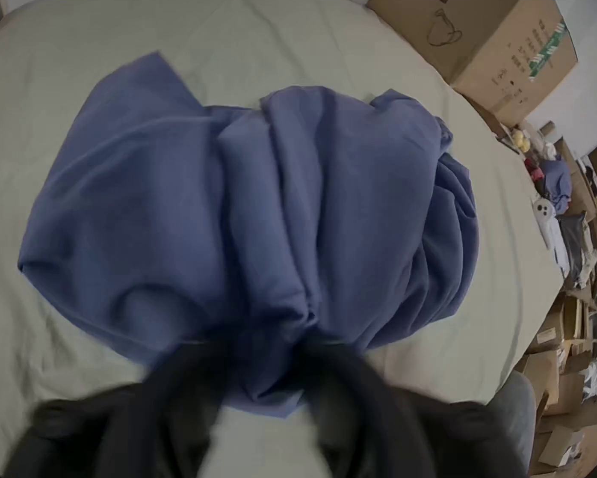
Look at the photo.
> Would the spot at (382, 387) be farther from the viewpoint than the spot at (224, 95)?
Nope
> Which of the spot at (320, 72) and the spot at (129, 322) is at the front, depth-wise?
The spot at (129, 322).
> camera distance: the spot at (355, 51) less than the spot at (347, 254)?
Nope
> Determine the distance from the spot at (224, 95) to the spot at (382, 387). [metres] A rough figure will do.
Close to 0.24 m.
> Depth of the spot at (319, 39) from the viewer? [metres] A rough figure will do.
About 0.31 m.
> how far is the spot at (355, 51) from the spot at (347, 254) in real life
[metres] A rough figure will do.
Close to 0.38 m.
